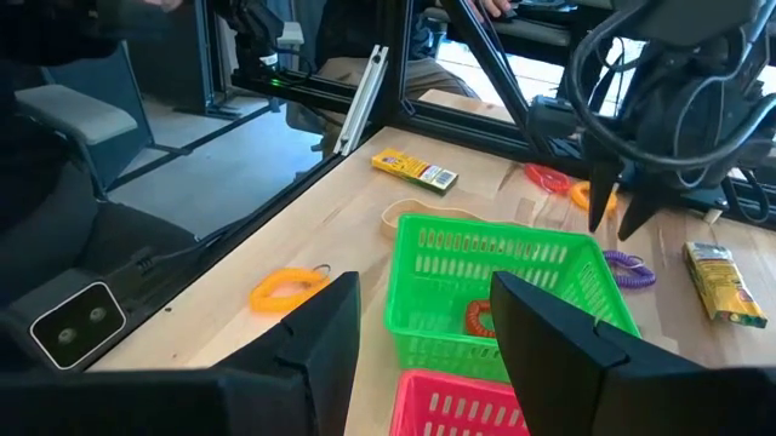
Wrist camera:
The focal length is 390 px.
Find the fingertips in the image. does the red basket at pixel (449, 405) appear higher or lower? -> Lower
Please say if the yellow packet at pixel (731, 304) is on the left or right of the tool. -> Right
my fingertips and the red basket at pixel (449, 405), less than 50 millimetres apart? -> No
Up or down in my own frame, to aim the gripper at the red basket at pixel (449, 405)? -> Down
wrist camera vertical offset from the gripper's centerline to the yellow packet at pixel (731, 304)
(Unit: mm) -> Down by 117 millimetres
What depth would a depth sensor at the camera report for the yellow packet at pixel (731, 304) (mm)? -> 307 millimetres
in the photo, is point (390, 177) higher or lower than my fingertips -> Higher
